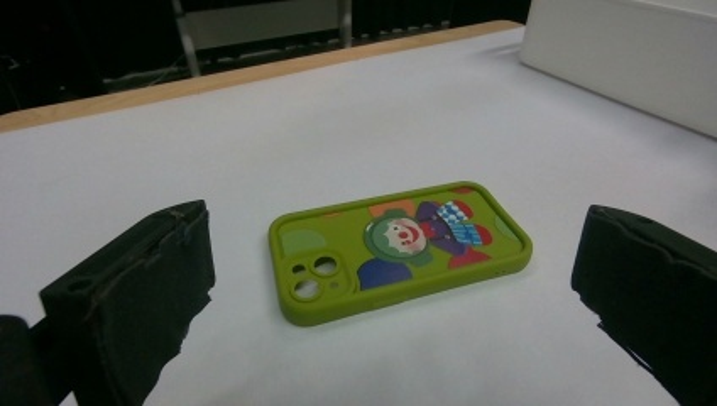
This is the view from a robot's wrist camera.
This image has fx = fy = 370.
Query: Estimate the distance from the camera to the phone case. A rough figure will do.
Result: Approx. 21 centimeters.
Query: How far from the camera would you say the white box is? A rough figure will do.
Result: Approx. 36 centimeters.
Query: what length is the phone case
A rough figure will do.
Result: Approx. 15 centimeters.
